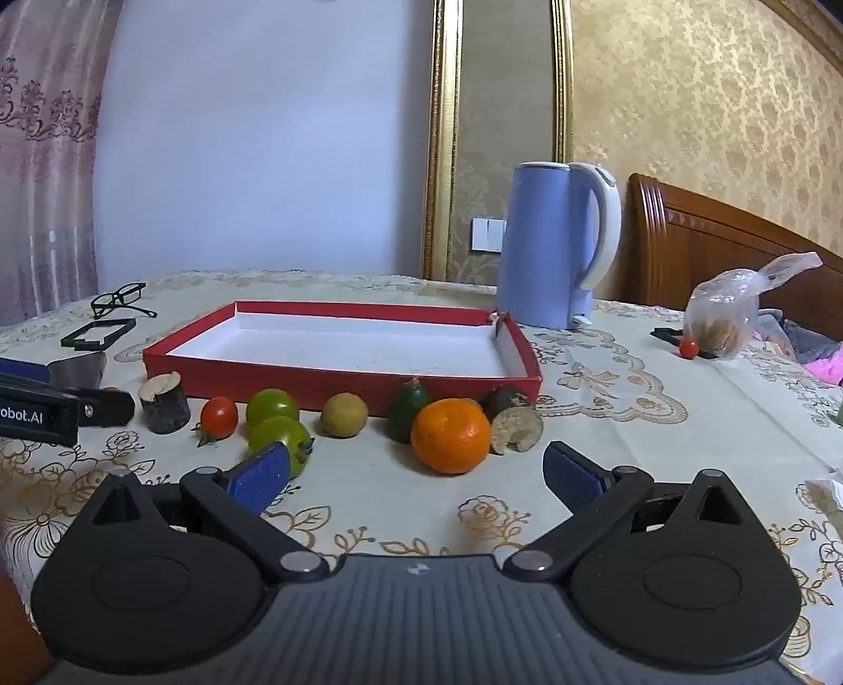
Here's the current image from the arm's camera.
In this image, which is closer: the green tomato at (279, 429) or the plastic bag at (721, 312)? the green tomato
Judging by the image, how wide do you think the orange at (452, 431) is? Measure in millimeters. 44 millimeters
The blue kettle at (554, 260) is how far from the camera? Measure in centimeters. 50.0 centimeters
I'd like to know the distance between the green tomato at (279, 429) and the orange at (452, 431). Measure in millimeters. 92 millimeters
